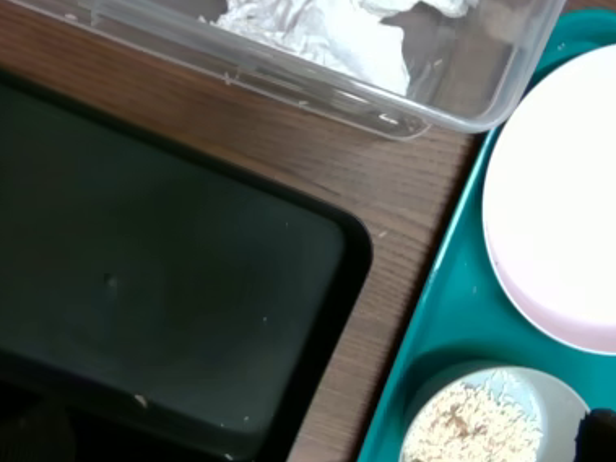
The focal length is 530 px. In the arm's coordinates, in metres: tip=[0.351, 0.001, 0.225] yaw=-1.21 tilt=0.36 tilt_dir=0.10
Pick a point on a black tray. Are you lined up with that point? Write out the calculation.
Black tray: pixel (52, 259)
Spot straight below the gripper: (289, 256)
Error right in the image: about -0.140 m
Error up in the image: about -0.002 m
Image right, in the arm's axes = (cos(yaw), sin(yaw)) = (cos(-1.21), sin(-1.21)) = (0.353, -0.936)
Image up, in the arm's axes = (-sin(yaw), cos(yaw)) = (0.936, 0.353)
Move = error right * image right + error up * image up = -0.140 * (0.353, -0.936) + (-0.002) * (0.936, 0.353) = (-0.051, 0.130) m
Goal = tip + move = (0.351, 0.001) + (-0.051, 0.130) = (0.300, 0.131) m
Length of the move = sqrt((-0.051)^2 + 0.130^2) = 0.140 m
Lined up (within 0.02 m)? 0.140 >= 0.02, so no
